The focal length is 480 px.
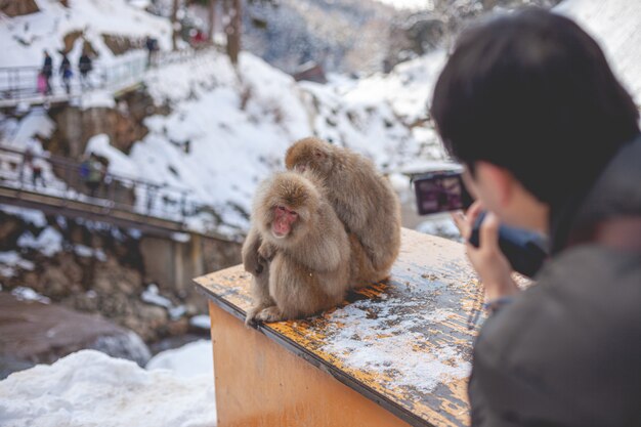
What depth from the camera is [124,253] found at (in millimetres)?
11961

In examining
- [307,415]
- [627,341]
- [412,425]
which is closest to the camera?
[627,341]

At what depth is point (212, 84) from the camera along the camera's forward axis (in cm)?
1889

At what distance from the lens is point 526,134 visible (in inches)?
31.8

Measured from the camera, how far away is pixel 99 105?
13.4 m

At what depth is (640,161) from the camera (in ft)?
2.63

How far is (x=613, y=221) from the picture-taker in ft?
2.52

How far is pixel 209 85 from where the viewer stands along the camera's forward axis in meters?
18.7

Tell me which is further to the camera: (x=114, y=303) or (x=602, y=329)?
(x=114, y=303)

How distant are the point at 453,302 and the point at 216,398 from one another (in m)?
1.87

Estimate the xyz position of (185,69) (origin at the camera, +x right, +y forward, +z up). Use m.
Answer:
(-5.19, 18.50, 5.57)

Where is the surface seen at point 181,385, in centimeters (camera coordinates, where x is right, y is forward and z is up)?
(-133, 461, -165)

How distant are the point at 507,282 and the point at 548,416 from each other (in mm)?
400

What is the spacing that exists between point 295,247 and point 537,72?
1.92 metres

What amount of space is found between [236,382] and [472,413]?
2.51m

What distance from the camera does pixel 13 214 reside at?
435 inches

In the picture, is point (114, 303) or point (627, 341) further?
point (114, 303)

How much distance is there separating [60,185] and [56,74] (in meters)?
4.54

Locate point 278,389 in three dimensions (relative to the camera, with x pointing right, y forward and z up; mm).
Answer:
(-247, 2785, -1022)

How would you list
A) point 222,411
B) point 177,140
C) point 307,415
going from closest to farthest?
point 307,415 < point 222,411 < point 177,140

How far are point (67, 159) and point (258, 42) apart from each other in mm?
33304

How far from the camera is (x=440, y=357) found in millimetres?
2205

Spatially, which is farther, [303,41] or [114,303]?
[303,41]
